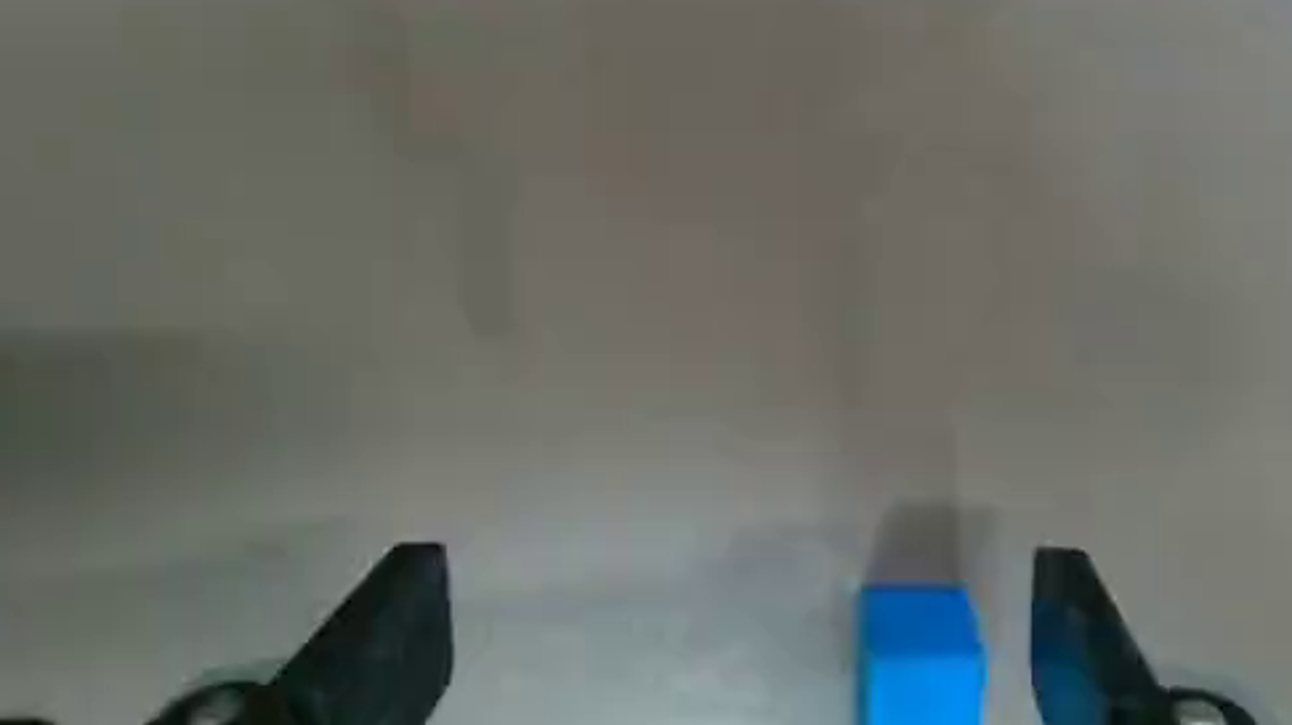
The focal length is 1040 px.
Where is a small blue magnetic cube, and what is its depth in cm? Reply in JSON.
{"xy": [918, 649], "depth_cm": 16.8}
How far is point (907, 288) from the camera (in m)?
0.17
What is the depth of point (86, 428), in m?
0.17
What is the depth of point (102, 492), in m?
0.17
